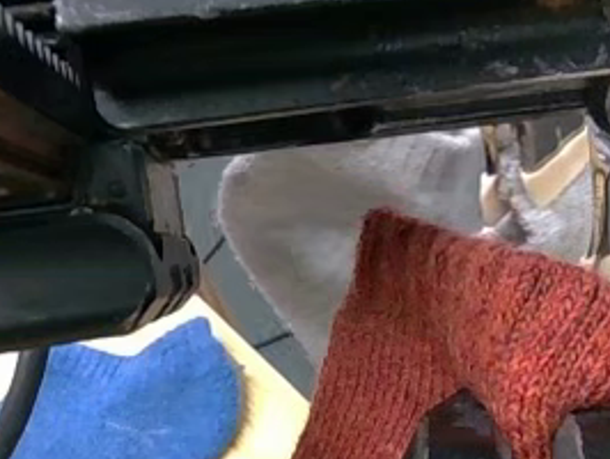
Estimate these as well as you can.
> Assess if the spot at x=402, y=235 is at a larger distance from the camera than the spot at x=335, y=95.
Yes.
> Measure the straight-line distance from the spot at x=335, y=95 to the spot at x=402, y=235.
3.2 cm.
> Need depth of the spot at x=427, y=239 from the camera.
10.8 cm.
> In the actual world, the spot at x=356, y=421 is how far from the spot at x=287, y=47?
5.4 cm.
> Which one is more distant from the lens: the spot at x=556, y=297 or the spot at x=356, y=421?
The spot at x=356, y=421.
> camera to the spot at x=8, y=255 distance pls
9.2 cm.
